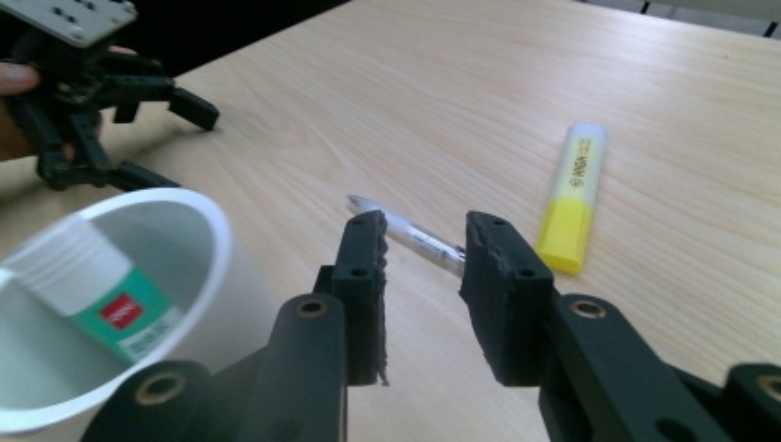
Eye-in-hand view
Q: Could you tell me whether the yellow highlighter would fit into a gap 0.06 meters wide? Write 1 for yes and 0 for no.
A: 1
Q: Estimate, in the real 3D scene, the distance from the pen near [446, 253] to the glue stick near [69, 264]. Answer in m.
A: 0.164 meters
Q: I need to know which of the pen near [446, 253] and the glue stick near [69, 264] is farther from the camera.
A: The pen
